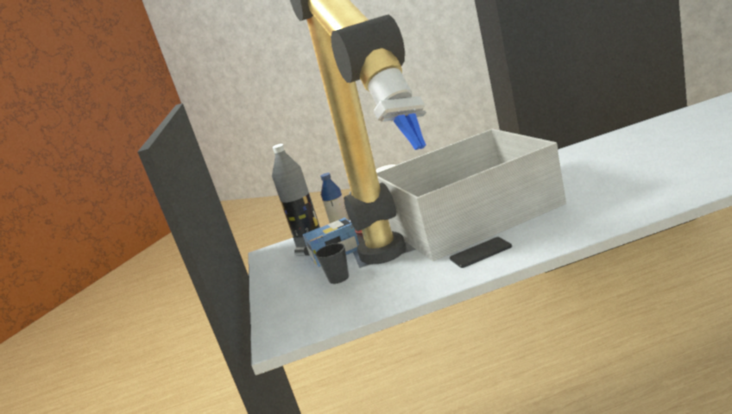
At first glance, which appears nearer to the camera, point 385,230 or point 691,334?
point 385,230

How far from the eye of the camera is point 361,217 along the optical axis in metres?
1.44

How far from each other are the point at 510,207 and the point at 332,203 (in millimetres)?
527

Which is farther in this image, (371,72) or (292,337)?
(292,337)

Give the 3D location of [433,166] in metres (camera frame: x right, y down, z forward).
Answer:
(0.197, -0.117, 1.690)

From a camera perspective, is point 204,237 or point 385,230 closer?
point 204,237

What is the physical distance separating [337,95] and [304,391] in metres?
1.63

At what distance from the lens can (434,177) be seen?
1.70m

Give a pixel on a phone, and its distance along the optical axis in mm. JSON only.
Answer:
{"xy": [480, 252], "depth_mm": 1383}

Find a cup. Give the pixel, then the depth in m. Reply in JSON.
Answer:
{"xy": [333, 263], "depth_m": 1.420}

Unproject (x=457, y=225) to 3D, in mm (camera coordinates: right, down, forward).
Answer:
(224, 45, 1418)

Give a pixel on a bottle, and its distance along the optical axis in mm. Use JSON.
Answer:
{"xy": [332, 199], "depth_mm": 1710}

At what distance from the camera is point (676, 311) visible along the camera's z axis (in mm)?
2360

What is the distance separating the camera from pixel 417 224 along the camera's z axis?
1.43 metres

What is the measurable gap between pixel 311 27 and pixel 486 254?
0.65 m

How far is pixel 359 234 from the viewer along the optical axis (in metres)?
1.65

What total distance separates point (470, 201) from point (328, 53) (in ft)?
1.59

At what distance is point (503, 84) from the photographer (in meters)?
2.65

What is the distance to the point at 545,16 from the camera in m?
2.51

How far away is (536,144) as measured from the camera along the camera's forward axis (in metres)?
1.54
